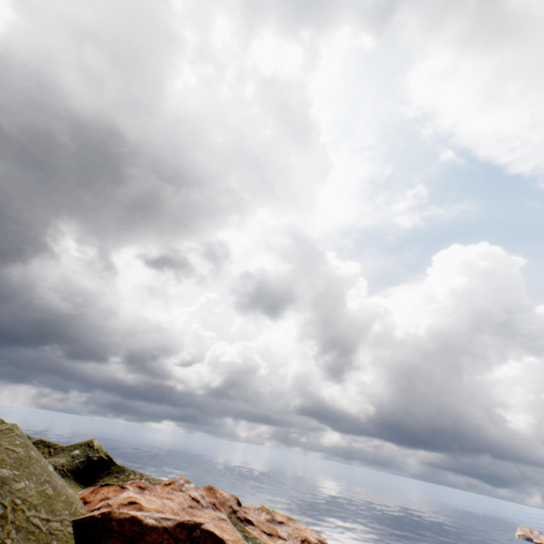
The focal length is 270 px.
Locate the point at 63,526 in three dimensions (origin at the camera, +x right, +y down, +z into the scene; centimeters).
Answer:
(-1470, 1793, 1916)

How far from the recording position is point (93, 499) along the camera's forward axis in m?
24.3

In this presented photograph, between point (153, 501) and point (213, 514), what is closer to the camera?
point (153, 501)

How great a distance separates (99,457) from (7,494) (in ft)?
79.3

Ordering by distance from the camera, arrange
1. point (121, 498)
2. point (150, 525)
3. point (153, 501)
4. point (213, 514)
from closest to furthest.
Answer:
1. point (150, 525)
2. point (121, 498)
3. point (153, 501)
4. point (213, 514)

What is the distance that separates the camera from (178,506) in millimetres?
27594

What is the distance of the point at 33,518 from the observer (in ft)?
58.6

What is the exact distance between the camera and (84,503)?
24.0m

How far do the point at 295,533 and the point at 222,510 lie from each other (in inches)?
527

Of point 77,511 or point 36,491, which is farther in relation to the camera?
point 77,511

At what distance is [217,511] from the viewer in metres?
33.0

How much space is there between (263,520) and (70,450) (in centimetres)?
2858

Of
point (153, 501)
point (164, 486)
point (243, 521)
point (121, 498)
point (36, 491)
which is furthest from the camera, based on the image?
point (243, 521)

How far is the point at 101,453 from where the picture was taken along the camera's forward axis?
126 ft

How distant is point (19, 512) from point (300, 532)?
37.4 metres

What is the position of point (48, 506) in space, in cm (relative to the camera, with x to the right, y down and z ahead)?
(-1594, 1667, 1936)

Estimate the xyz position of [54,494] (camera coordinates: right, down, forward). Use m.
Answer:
(-16.46, 16.84, 20.61)

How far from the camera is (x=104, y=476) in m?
35.6

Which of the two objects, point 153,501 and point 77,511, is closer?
point 77,511

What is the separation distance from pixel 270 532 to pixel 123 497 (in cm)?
2407

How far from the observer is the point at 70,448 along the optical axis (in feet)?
125

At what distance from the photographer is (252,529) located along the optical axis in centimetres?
3534

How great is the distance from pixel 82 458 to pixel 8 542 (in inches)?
987
